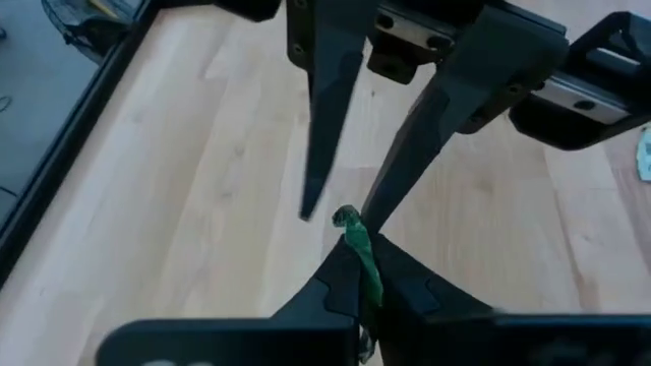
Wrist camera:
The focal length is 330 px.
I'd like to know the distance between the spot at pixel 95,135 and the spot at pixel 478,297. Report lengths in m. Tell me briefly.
approx 0.424 m
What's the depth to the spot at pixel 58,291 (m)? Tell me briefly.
The camera is 0.286 m from the spot at pixel 58,291.
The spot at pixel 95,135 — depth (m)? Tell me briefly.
The spot at pixel 95,135 sits about 0.375 m away.
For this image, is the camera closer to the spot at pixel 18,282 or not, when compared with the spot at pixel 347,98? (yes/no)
no
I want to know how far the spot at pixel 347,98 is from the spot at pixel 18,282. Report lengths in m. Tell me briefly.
They're about 0.368 m apart.
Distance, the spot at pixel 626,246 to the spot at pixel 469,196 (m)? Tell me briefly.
The distance is about 0.109 m.
